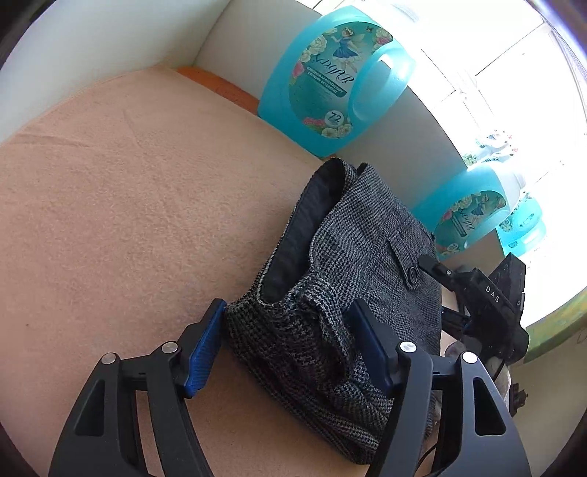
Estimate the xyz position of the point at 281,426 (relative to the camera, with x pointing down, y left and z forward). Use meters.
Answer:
(0.109, 0.005, 0.101)

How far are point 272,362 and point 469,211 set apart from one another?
412mm

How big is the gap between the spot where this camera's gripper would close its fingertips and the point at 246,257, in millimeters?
43

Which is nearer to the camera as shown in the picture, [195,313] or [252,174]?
[195,313]

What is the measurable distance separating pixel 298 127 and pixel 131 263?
271 mm

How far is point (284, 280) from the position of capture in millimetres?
111

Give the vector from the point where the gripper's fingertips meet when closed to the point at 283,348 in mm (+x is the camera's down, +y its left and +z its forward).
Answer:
(14, 2, -33)

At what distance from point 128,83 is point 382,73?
324 millimetres

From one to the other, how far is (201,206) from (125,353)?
108mm

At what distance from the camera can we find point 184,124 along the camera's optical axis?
7.10 inches

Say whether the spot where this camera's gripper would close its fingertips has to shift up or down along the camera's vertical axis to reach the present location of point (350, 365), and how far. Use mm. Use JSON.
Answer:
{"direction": "down", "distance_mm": 23}

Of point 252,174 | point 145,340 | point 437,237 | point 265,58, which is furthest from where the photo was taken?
point 437,237

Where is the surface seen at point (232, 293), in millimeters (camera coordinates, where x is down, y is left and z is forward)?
(30, 34, 130)

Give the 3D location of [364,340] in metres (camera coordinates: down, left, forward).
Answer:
(0.043, -0.033, 0.088)

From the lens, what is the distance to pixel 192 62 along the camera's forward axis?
26.9cm

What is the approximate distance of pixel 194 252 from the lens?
0.421ft

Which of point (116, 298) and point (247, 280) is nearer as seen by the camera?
point (116, 298)

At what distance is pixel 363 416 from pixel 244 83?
1.440ft

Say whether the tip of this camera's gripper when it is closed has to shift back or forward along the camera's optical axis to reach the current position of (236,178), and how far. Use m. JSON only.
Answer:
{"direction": "forward", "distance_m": 0.053}

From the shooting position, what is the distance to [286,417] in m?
0.106

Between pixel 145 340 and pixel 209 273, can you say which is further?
pixel 209 273

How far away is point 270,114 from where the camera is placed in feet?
0.917

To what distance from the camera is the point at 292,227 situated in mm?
130

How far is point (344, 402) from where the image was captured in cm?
8.9

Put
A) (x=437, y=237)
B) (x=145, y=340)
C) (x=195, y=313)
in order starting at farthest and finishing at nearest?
(x=437, y=237) > (x=195, y=313) > (x=145, y=340)

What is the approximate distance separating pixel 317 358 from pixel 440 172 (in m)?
0.417

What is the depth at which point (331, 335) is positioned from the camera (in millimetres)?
91
